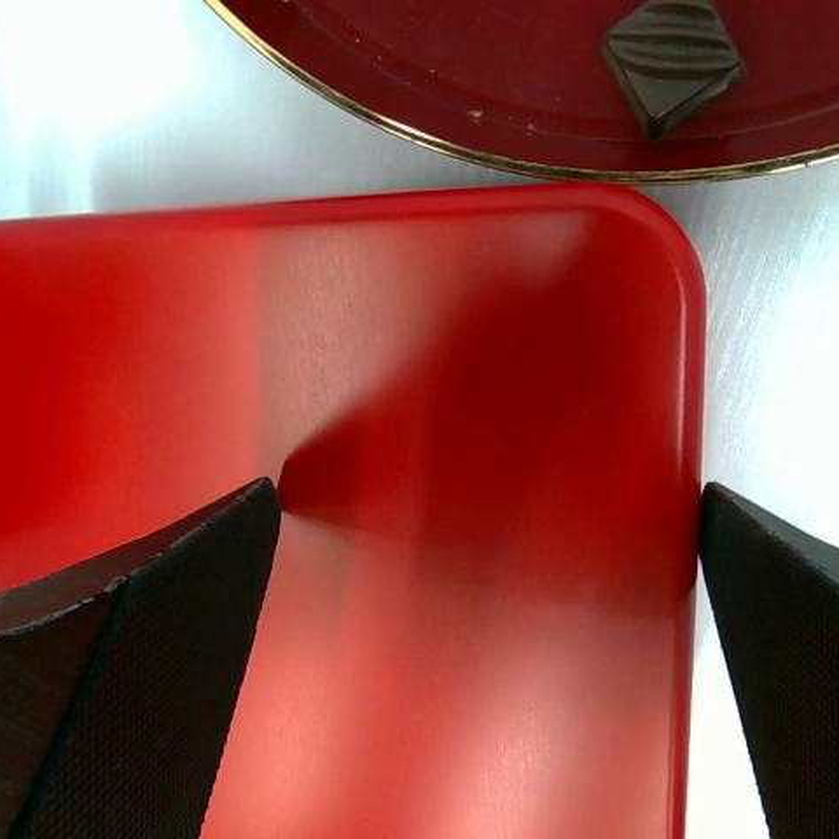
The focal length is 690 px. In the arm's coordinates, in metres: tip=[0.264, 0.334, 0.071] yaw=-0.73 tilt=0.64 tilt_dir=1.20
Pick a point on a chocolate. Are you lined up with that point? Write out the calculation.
Chocolate: at (672, 53)
Spot straight below the gripper: (484, 501)
Offset right in the image: about 0.032 m
Offset up in the image: about 0.096 m
Image right, in the arm's axes = (cos(yaw), sin(yaw)) = (cos(-0.73), sin(-0.73)) = (0.745, -0.667)
Image up, in the arm's axes = (-sin(yaw), cos(yaw)) = (0.667, 0.745)
Move = offset right * image right + offset up * image up = 0.032 * (0.745, -0.667) + 0.096 * (0.667, 0.745) = (0.088, 0.050) m
Target = tip + move = (0.264, 0.334) + (0.088, 0.050) = (0.352, 0.384) m
Distance to move = sqrt(0.088^2 + 0.050^2) = 0.101 m
Lined up (within 0.02 m)? 0.101 >= 0.02, so no
